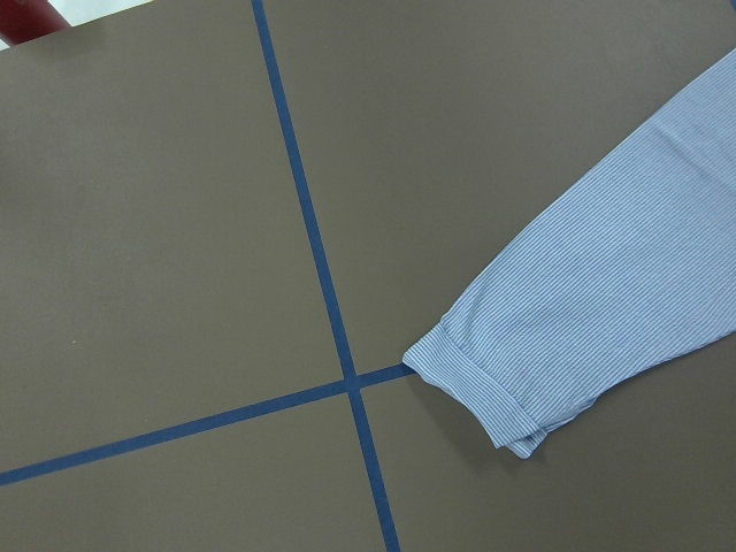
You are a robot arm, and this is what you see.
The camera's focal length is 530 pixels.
How far away from the viewer does point [252, 427] sit (centimetres)? A rough figure will do. Answer: Roughly 42 cm.
Between point [245, 50] and point [4, 87], how far is it (centimetres)? A rough figure will do. Answer: Roughly 24 cm.
Point [53, 51] and point [685, 307]: which one is nearer to the camera? Answer: Point [685, 307].
Quick one: depth of point [4, 87] (centimetres)? A rough figure will do. Answer: Roughly 51 cm.
What depth does the camera see point [480, 90] at (centimetres)? A rough figure will do. Answer: Roughly 46 cm.
From where this photo was taken, how far away is point [245, 50] (centimetres)? A rough figure will do. Answer: Roughly 49 cm.
